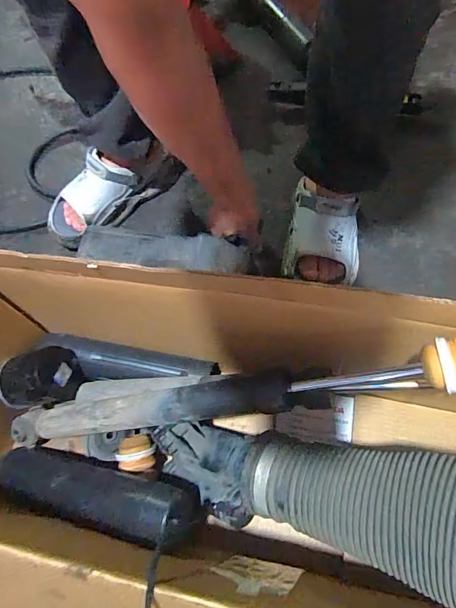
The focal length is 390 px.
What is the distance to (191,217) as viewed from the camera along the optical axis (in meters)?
0.79

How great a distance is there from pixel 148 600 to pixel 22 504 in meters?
0.24

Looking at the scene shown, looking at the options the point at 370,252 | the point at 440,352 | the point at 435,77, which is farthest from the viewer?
the point at 435,77

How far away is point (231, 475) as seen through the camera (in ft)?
1.50

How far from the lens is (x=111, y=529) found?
42.2 centimetres

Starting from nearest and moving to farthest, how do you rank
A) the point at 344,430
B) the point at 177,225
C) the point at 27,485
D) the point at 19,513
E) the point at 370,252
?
the point at 19,513, the point at 27,485, the point at 344,430, the point at 370,252, the point at 177,225

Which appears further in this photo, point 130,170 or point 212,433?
point 130,170

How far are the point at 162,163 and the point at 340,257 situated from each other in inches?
15.85

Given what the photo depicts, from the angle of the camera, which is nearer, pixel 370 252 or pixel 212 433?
pixel 212 433

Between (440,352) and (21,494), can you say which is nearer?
(440,352)

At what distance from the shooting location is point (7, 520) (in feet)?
1.47

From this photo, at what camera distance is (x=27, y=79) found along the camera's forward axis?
41.46 inches

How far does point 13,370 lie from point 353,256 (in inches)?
21.31

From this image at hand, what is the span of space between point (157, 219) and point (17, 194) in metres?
0.34

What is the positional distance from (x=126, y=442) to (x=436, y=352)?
0.40 meters

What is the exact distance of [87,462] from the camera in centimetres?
54.0

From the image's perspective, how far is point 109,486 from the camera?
0.48 meters

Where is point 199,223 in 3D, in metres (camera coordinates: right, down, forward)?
(-0.057, -0.164, 0.785)

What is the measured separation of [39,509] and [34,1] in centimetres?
60.1

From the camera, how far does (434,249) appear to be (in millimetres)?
677

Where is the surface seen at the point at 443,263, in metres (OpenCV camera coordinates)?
(0.384, -0.071, 0.665)

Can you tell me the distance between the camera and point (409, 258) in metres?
0.68

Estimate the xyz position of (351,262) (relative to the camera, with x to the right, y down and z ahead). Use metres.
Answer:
(0.209, -0.071, 0.643)
